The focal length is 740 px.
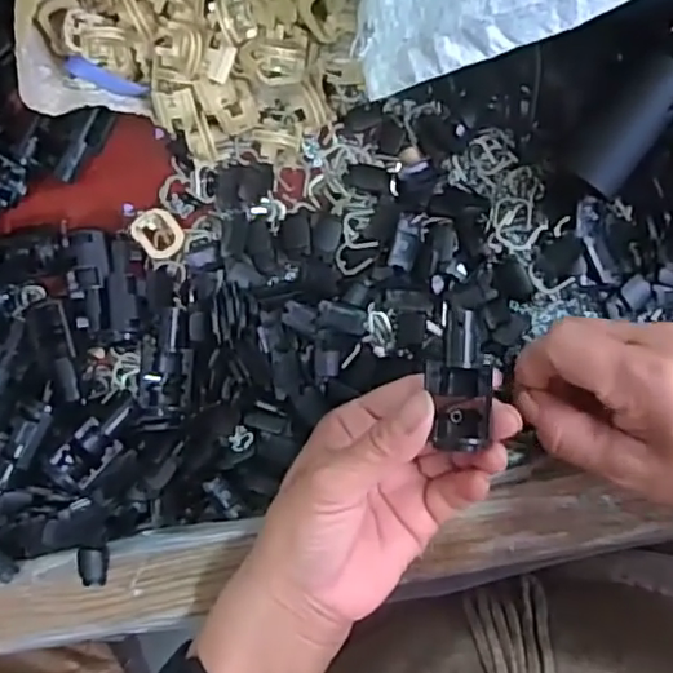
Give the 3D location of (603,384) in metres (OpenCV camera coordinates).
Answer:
(0.098, 0.018, 0.271)

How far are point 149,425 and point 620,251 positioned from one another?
249 millimetres

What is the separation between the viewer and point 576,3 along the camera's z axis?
0.285 m

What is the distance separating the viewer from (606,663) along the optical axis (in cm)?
36.0

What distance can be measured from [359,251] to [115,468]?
0.536 feet

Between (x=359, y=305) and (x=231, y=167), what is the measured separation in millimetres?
100

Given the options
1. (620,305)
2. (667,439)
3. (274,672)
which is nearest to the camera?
(667,439)

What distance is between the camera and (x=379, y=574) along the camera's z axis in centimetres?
30.7

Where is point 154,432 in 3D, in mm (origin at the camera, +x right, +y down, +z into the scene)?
(-93, 49, 379)

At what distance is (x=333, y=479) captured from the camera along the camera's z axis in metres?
0.282

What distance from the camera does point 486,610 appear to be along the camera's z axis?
0.395 meters

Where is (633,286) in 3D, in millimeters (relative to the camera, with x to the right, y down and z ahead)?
(142, -24, 354)

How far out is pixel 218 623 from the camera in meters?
0.307

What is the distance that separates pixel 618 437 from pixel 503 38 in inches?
6.47

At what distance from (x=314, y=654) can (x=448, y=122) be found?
0.254 meters

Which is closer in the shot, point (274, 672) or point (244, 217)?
point (274, 672)

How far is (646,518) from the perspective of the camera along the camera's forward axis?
1.134 ft

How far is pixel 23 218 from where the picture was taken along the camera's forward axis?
1.321 feet

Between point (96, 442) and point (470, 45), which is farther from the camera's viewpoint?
point (96, 442)

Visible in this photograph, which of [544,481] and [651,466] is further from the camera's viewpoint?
[544,481]

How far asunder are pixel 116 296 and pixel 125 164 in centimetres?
7.8

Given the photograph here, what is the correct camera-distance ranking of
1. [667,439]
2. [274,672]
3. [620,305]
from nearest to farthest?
[667,439], [274,672], [620,305]

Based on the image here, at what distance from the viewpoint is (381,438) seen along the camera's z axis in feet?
0.914
